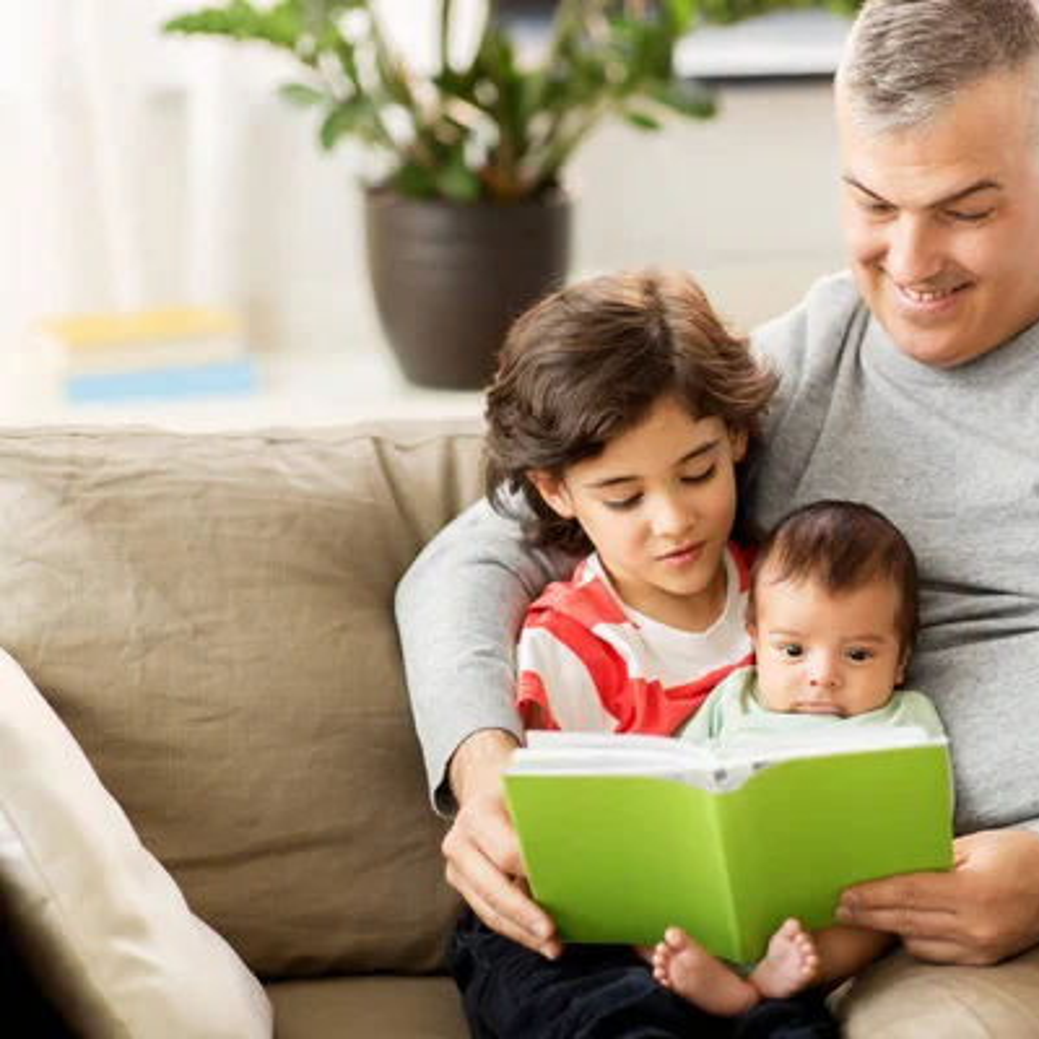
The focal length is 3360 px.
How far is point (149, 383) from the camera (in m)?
3.00
